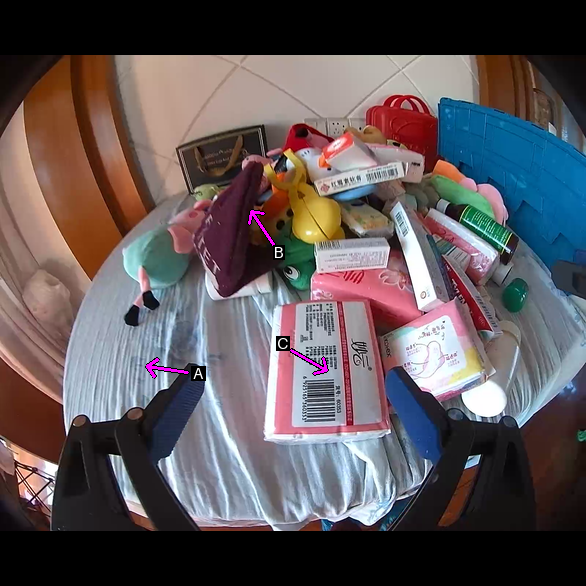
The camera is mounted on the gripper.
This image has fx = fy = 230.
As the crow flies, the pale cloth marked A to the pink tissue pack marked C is 24 centimeters.
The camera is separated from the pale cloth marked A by 25 centimeters.
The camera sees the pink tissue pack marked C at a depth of 18 centimeters.
